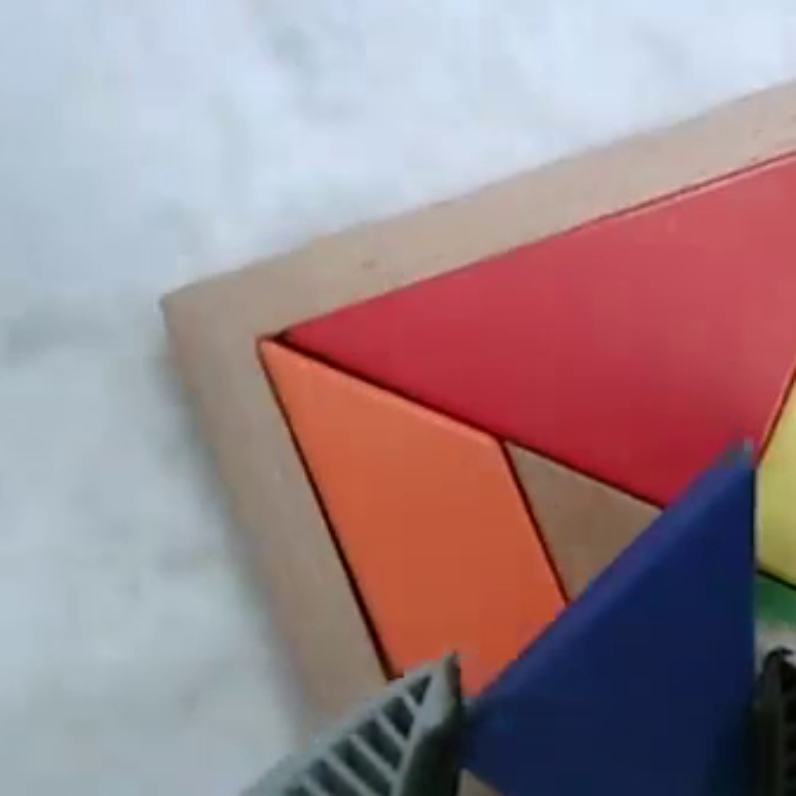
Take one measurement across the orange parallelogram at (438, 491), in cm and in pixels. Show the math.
True size: about 2.7 cm
Edge pixels: (333, 534), (508, 463)
Size in the image = sqrt((508 - 333)^2 + (534 - 463)^2) = 189 px
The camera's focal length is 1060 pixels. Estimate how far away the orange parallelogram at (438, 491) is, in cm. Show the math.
Depth = focal length * true size / size in the image = 1060 * 2.7 / 189 = 15.1 cm
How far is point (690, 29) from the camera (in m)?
0.168
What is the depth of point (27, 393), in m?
0.148
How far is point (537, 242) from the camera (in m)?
0.155
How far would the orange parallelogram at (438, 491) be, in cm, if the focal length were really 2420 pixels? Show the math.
Depth = focal length * true size / size in the image = 2420 * 2.7 / 189 = 34.6 cm
